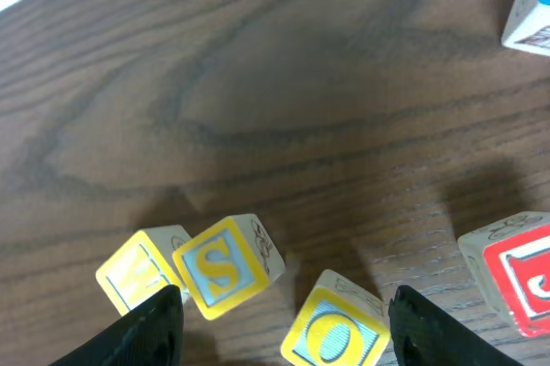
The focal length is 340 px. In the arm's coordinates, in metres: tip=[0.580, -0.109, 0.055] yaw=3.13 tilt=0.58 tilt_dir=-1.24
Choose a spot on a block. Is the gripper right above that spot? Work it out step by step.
Block: at (337, 337)
Spot straight below the gripper: (308, 273)
Error right in the picture ≈ 0.014 m
Error up in the picture ≈ -0.017 m
Picture right, in the arm's axes = (cos(yaw), sin(yaw)) = (cos(3.13), sin(3.13)) = (-1.000, 0.012)
Picture up, in the arm's axes = (-sin(yaw), cos(yaw)) = (-0.012, -1.000)
Move = error right × picture right + error up × picture up = 0.014 × (-1.000, 0.012) + (-0.017) × (-0.012, -1.000) = (-0.014, 0.017) m
Target = tip + move = (0.580, -0.109) + (-0.014, 0.017) = (0.566, -0.092) m
Distance to move = √((-0.014)² + 0.017²) = 0.022 m
Lined up (within 0.02 m)? 0.022 ≥ 0.02, so no
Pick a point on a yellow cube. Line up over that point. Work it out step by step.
Yellow cube: at (134, 273)
Spot straight below the gripper: (308, 273)
Error right in the picture ≈ -0.066 m
Error up in the picture ≈ 0.001 m
Picture right, in the arm's axes = (cos(yaw), sin(yaw)) = (cos(3.13), sin(3.13)) = (-1.000, 0.012)
Picture up, in the arm's axes = (-sin(yaw), cos(yaw)) = (-0.012, -1.000)
Move = error right × picture right + error up × picture up = -0.066 × (-1.000, 0.012) + 0.001 × (-0.012, -1.000) = (0.066, -0.002) m
Target = tip + move = (0.580, -0.109) + (0.066, -0.002) = (0.646, -0.111) m
Distance to move = √(0.066² + (-0.002)²) = 0.066 m
Lined up already (within 0.02 m)? 0.066 ≥ 0.02, so no
